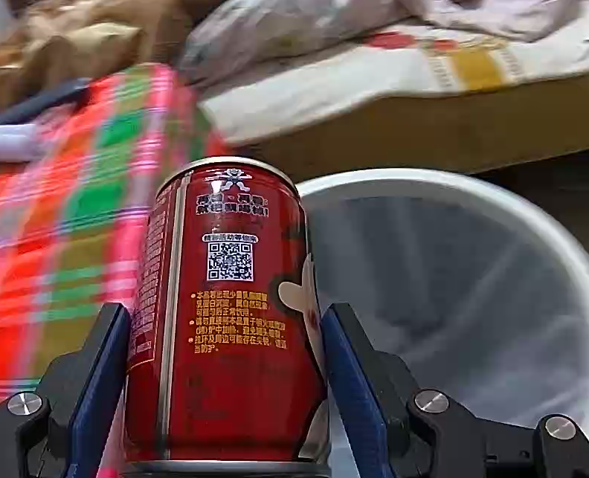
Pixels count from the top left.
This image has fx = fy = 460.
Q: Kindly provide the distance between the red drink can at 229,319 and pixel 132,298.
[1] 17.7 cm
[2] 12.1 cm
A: [1] 17.7 cm
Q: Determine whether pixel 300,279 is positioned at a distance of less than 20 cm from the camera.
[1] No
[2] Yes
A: [2] Yes
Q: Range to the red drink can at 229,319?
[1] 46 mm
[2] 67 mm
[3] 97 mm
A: [3] 97 mm
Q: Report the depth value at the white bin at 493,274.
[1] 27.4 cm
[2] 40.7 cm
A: [1] 27.4 cm
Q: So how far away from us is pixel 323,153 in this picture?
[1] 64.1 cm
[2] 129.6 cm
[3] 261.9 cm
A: [1] 64.1 cm
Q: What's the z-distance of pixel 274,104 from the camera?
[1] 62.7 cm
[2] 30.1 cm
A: [1] 62.7 cm
